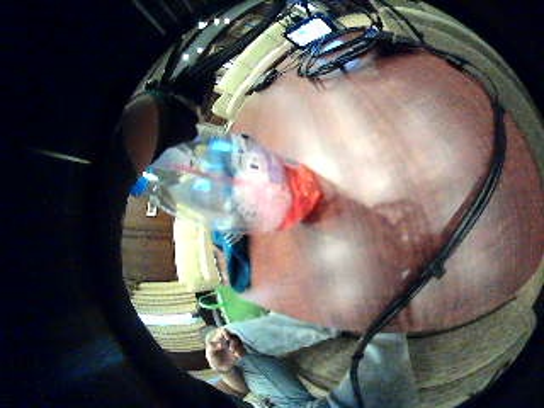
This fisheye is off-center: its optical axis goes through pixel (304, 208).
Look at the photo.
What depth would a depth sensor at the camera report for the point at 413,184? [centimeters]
Around 7.4 cm.

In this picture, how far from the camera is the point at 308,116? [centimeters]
Maybe 15.4 cm.

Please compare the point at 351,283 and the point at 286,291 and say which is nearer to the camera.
It looks like the point at 351,283 is nearer.

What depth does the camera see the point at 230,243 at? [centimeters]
Looks like 20.3 cm.

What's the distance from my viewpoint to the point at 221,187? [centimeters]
About 6.4 cm.

